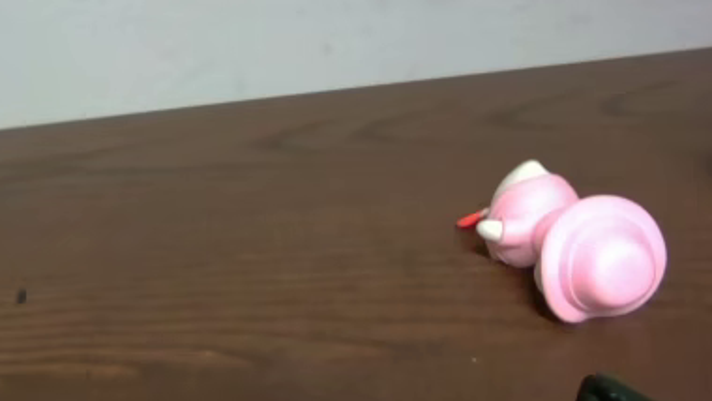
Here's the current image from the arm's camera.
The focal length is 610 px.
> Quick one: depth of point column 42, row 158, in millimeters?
539 mm
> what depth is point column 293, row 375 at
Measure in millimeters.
314 mm
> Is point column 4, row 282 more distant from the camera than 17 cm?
Yep
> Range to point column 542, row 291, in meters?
0.327 m
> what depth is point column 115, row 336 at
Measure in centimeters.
34.2 cm
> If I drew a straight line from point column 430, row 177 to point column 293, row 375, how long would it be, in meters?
0.208 m
